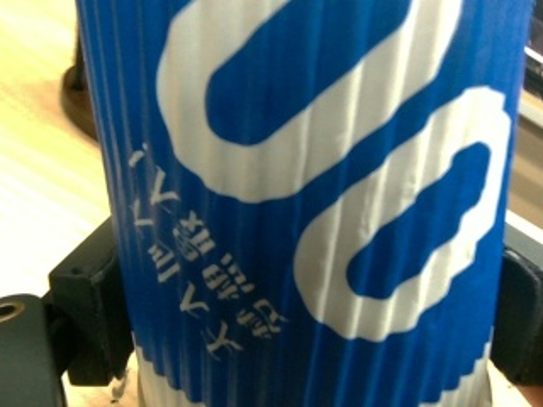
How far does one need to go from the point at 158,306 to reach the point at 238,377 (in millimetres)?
16

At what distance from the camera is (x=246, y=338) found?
2.08 inches

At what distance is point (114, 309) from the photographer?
0.068m

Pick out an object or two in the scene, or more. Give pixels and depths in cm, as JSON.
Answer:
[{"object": "cup", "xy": [307, 195], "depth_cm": 4.6}]

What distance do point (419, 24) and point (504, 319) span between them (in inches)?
2.43

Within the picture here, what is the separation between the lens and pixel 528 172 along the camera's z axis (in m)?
1.388

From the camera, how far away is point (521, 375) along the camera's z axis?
0.070m

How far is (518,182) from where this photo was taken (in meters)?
1.415

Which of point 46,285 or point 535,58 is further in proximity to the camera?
point 535,58

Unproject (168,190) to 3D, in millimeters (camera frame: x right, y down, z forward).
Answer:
(-14, -2, 49)

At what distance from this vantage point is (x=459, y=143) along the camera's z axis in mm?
45

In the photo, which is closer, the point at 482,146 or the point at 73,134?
the point at 482,146

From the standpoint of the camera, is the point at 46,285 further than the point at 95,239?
Yes

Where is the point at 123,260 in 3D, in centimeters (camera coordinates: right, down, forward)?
(-2.4, 0.9, 6.0)

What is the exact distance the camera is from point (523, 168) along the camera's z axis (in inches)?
54.69

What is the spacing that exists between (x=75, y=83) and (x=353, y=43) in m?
0.221

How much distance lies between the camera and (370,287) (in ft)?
0.161

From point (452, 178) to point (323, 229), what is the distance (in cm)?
1.7
